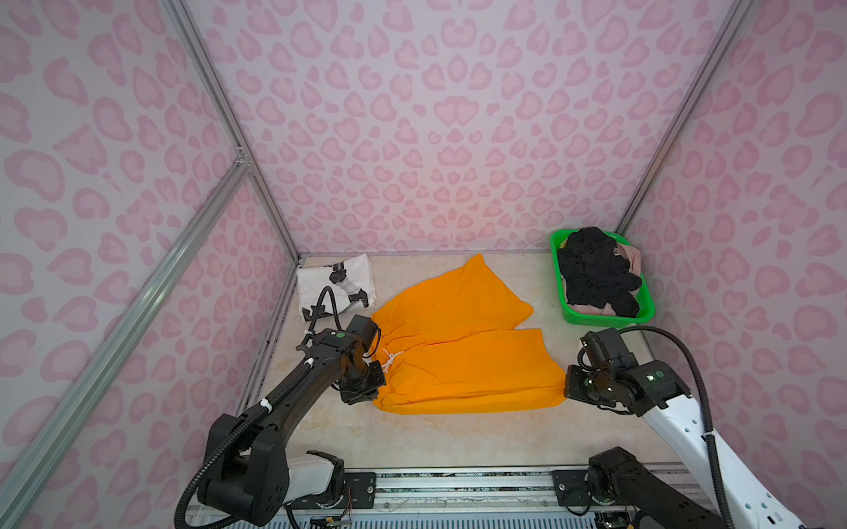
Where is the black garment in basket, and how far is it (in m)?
(595, 276), 1.020 m
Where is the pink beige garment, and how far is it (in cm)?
(633, 255), 105.5 cm
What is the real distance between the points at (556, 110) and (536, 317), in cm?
60.3
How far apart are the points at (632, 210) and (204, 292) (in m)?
1.28
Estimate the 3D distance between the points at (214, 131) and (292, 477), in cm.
83.7
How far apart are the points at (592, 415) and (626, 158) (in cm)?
74.1
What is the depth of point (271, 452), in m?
0.40
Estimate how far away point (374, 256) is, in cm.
123.3
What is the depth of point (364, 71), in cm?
81.6
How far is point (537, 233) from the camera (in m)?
1.21
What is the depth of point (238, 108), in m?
0.87
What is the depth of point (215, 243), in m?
0.86
